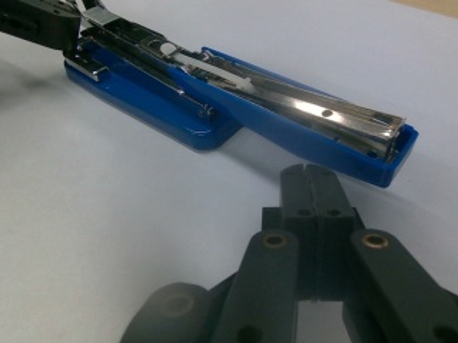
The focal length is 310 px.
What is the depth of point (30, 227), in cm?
13.3
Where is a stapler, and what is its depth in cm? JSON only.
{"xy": [261, 107], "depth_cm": 12.6}
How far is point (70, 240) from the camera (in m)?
0.13
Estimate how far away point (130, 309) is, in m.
0.11
